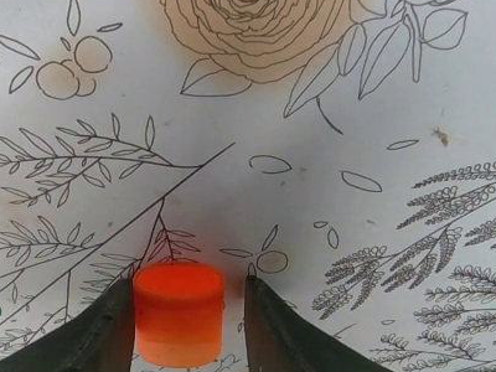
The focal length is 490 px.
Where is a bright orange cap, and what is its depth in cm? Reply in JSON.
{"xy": [179, 298], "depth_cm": 13.5}
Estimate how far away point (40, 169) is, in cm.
12.4
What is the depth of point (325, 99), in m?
0.112
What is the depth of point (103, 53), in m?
0.106
